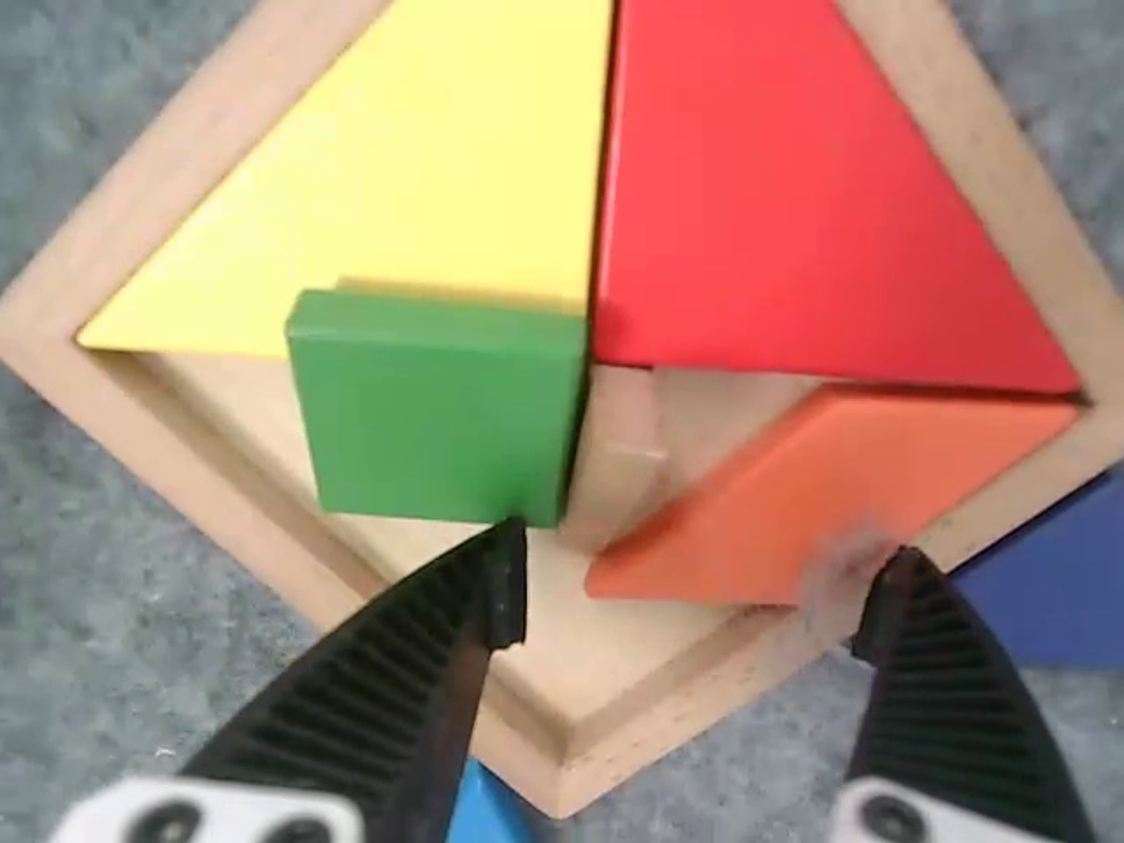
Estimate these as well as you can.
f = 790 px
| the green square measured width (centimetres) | 3.6 |
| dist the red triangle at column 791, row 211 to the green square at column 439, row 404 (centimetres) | 5.1 |
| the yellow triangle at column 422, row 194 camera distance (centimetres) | 10.1 |
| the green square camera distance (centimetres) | 10.3 |
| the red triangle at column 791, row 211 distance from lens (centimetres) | 10.1 |
